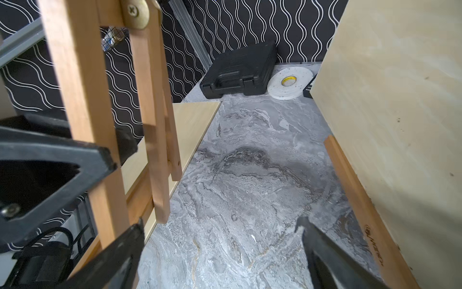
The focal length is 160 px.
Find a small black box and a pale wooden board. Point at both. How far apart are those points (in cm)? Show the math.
Small black box: at (239, 71), depth ~ 50.6 cm
Pale wooden board: at (387, 90), depth ~ 18.0 cm
Gap in the image plane ~ 20.1 cm
Depth gap = 50.6 - 18.0 = 32.6 cm
Total distance = sqrt(gap in the image plane**2 + depth gap**2) = sqrt(20.1**2 + 32.6**2) = 38.3 cm
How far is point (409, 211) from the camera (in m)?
0.163
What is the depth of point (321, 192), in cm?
28.2
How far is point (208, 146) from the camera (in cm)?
46.9
